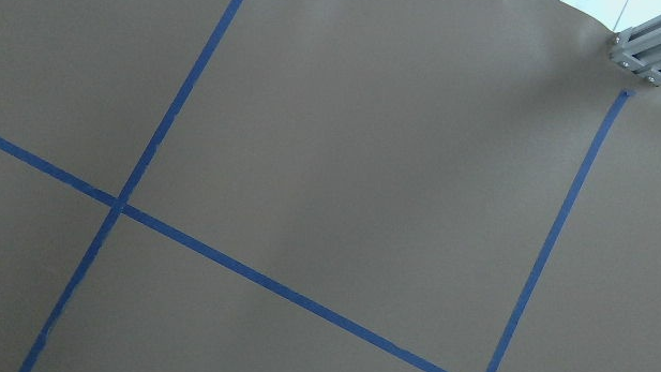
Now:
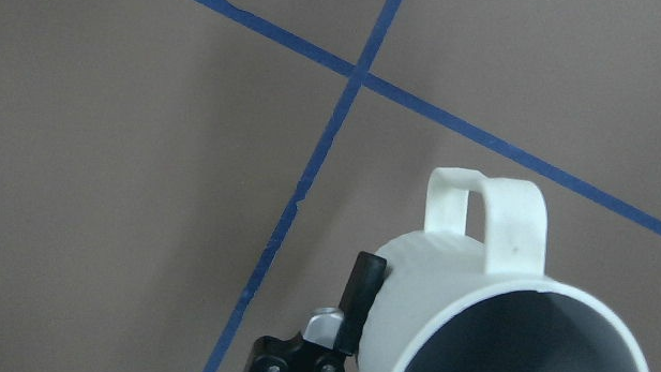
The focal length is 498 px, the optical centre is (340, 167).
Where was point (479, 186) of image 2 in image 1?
out of view
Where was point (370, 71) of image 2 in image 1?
out of view
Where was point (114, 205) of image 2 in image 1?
out of view
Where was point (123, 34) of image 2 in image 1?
[321, 368]
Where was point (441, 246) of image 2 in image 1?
out of view
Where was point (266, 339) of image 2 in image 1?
out of view
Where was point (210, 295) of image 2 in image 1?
out of view
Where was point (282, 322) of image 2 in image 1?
out of view
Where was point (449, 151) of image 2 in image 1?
out of view
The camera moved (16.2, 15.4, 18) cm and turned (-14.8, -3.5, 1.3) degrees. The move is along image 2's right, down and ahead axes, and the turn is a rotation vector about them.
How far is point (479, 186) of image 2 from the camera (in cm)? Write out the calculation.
Match in image 1: out of view, so can't triangulate
Depth by eye ≈ 17.7 cm
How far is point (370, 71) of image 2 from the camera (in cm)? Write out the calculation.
Match in image 1: out of view, so can't triangulate
Depth by eye ≈ 34.7 cm
